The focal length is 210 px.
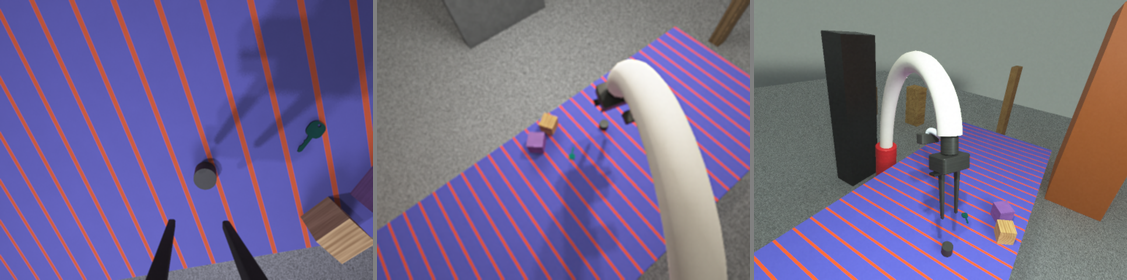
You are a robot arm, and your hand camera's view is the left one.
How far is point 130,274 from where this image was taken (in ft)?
1.13

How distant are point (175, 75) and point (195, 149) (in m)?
0.10

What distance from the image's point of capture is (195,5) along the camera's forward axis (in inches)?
8.70

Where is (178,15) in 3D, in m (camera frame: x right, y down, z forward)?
(-0.009, -0.137, 0.226)

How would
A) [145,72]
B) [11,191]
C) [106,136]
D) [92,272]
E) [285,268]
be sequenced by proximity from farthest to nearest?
1. [285,268]
2. [92,272]
3. [11,191]
4. [106,136]
5. [145,72]

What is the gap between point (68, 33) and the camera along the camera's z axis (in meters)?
0.24

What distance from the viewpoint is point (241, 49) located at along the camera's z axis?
22.8 cm

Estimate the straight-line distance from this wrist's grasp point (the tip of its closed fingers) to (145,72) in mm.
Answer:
181

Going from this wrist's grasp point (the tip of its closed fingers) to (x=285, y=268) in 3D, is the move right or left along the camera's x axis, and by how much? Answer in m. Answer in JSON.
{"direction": "right", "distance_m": 0.599}

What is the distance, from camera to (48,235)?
34.2 cm

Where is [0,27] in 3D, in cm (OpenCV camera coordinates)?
(-22.9, -13.8, 25.2)

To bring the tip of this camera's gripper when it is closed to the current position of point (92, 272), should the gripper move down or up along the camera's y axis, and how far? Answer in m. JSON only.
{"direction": "down", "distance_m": 0.163}

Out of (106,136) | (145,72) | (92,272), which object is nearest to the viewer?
(145,72)

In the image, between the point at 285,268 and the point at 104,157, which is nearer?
the point at 104,157

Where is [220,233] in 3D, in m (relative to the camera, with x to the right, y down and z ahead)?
(0.050, 0.138, 0.301)

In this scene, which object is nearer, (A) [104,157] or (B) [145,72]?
(B) [145,72]

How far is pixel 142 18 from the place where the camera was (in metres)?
0.23

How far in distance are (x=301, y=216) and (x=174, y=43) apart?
275 millimetres

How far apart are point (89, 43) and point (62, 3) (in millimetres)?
51

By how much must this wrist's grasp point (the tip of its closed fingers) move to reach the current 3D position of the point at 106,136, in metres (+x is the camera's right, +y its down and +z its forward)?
(-0.118, -0.071, 0.117)

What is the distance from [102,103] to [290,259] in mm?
1443

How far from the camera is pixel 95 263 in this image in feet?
1.14

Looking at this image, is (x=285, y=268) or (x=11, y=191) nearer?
(x=11, y=191)

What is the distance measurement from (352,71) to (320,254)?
138.0cm

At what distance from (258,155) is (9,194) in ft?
1.26

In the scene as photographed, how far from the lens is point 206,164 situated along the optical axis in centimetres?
26.3

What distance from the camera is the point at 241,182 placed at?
0.897 ft
